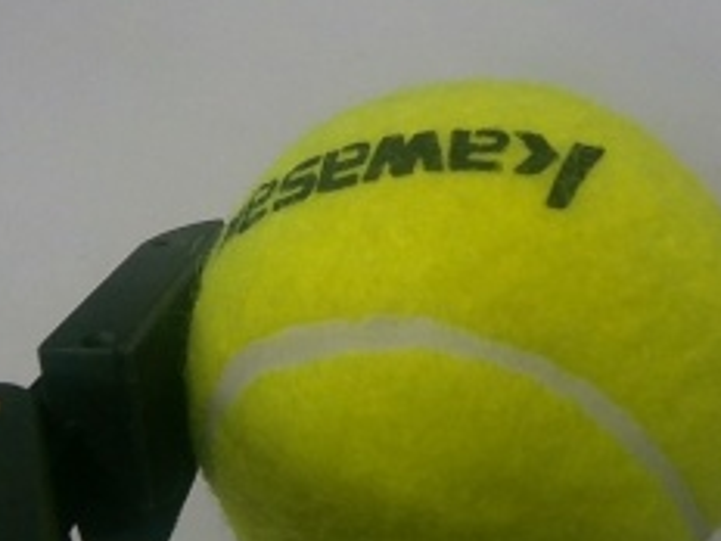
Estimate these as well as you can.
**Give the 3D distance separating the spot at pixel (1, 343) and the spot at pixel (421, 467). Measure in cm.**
around 19 cm

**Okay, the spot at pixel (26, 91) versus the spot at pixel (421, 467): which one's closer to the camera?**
the spot at pixel (421, 467)

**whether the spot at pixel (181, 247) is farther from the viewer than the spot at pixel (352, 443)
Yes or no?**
yes

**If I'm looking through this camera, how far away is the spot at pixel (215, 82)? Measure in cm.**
around 24 cm

